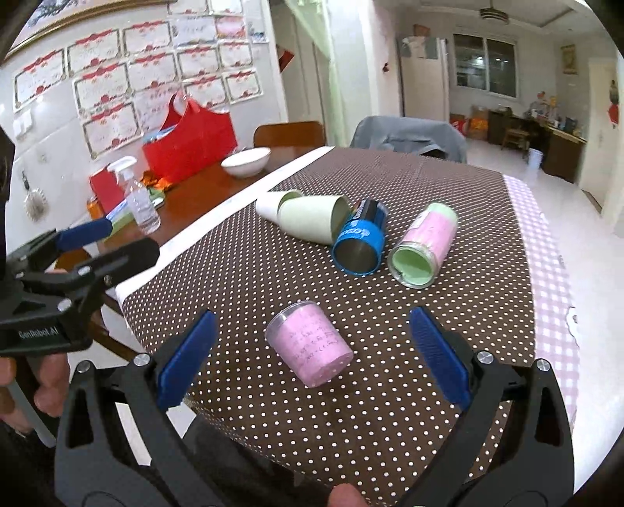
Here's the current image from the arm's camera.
The surface at [247, 174] appears at a camera distance of 72 cm.
Measured point to point, the pink cup @ [310, 347] and the surface at [517, 246] are 40 cm apart.
The pink cup @ [310, 347] lies at roughly 20 cm from the camera.
In this image, the depth of the surface at [410, 51] is roughly 252 cm.
Given the surface at [517, 246] and the surface at [321, 38], the farther one from the lens is the surface at [321, 38].
The distance from the camera to the surface at [234, 338] is 27 cm.
